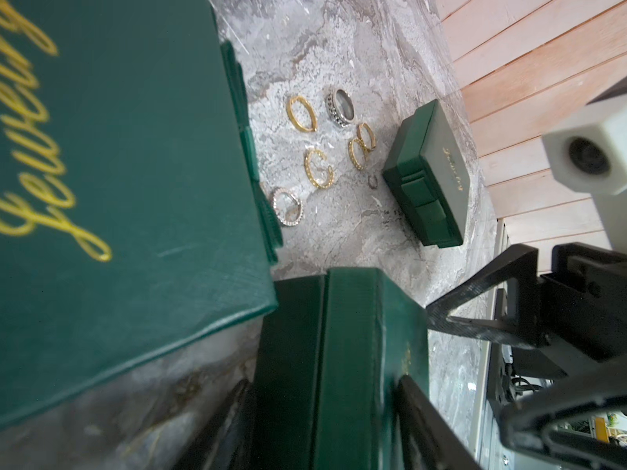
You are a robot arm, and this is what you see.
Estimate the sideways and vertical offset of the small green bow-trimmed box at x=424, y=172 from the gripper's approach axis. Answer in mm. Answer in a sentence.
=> To center the small green bow-trimmed box at x=424, y=172 on the tool axis, the gripper moves 69 mm right and 45 mm up.
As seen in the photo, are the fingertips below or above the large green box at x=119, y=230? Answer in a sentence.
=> The fingertips appear below the large green box at x=119, y=230 in the photo.
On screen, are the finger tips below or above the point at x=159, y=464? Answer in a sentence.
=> The finger tips appear above the point at x=159, y=464 in the image.
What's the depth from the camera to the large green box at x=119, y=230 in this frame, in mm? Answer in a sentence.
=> The large green box at x=119, y=230 has a depth from the camera of 49 mm.
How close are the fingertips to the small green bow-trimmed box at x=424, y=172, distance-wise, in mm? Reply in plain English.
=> Distance from the fingertips to the small green bow-trimmed box at x=424, y=172: 145 mm.
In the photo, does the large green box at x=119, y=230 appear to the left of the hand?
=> yep
